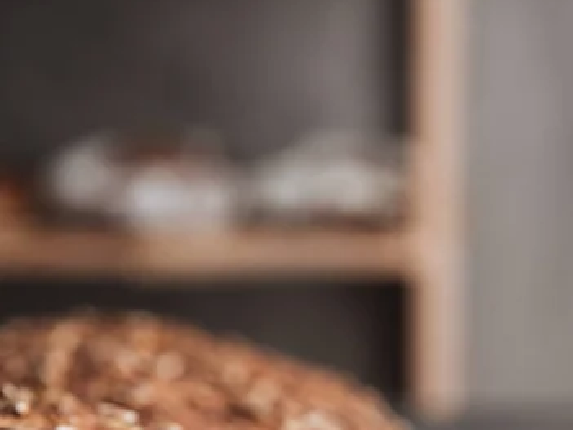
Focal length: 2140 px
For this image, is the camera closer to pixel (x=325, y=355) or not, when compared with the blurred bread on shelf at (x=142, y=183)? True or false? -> False.
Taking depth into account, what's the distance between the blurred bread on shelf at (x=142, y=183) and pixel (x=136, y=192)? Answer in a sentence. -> Measured in 3D, the distance from the blurred bread on shelf at (x=142, y=183) to pixel (x=136, y=192) is 0.01 m.
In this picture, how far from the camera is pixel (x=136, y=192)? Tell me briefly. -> The camera's distance to pixel (x=136, y=192) comes out to 1.84 m.
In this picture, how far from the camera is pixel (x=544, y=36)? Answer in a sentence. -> From the viewpoint of this photo, pixel (x=544, y=36) is 2.14 m away.
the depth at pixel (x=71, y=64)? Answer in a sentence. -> From the look of it, pixel (x=71, y=64) is 2.11 m from the camera.
